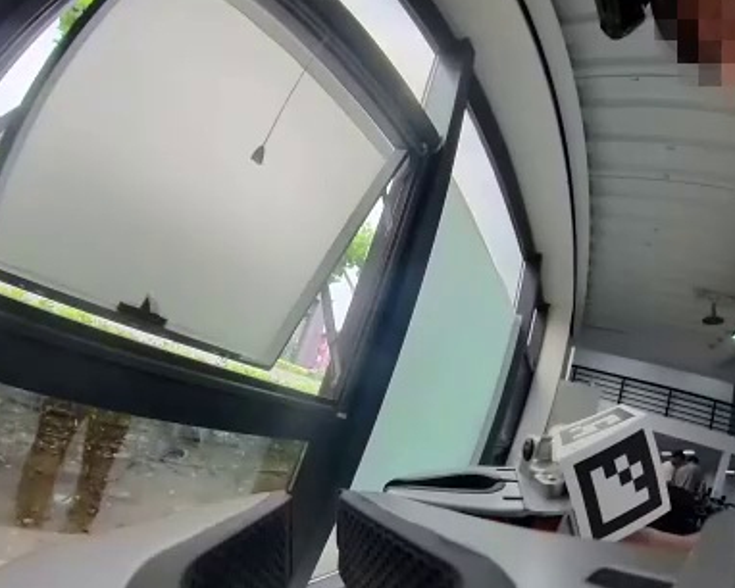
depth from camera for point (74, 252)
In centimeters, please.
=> 42.1 centimeters from the camera.
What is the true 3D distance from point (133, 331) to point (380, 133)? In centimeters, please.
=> They're about 85.1 centimeters apart.
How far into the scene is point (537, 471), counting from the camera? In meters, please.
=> Its depth is about 0.170 meters.
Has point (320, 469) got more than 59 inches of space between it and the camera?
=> No.
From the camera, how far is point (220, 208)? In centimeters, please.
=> 62.0 centimeters from the camera.
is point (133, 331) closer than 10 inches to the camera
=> No.
